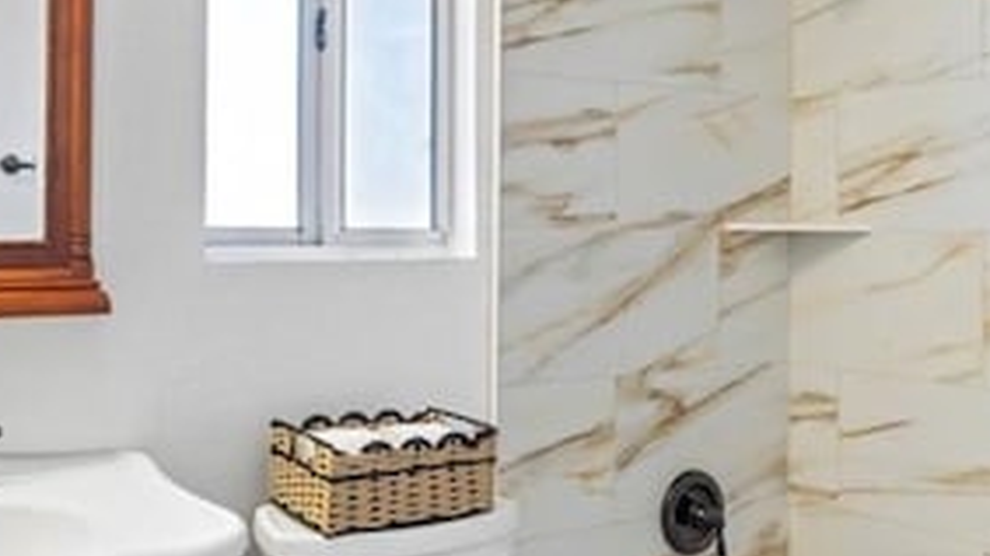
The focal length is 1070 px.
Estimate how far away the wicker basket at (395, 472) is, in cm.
164.2
